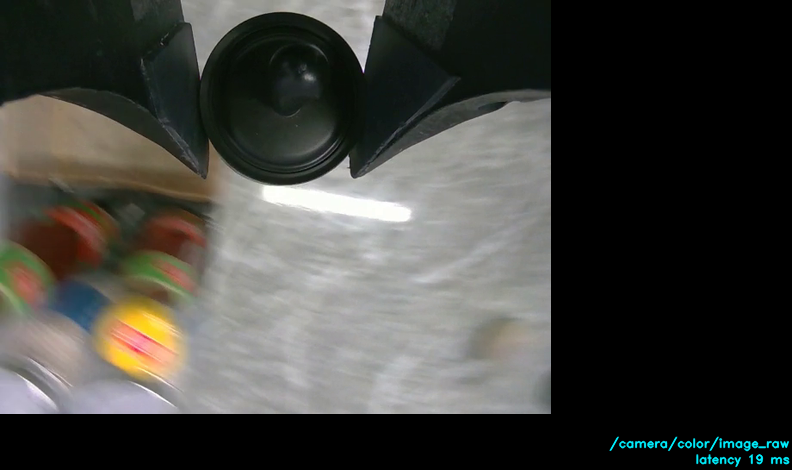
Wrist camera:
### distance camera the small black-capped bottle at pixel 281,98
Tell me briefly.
The depth is 11.4 cm.

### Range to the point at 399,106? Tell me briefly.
Estimated at 9.4 cm.

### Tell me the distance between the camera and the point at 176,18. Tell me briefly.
Looks like 9.4 cm.

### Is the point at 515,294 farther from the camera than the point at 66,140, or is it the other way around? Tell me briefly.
It's the point at 515,294.

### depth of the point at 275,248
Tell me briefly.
About 35.7 cm from the camera.

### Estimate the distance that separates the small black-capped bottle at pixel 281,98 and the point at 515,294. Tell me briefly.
Straight line: 45.0 cm.

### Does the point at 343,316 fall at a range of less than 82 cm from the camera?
yes

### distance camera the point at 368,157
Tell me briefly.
Roughly 12.3 cm from the viewpoint.

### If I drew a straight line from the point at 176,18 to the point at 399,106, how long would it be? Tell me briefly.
Around 6.8 cm, point to point.

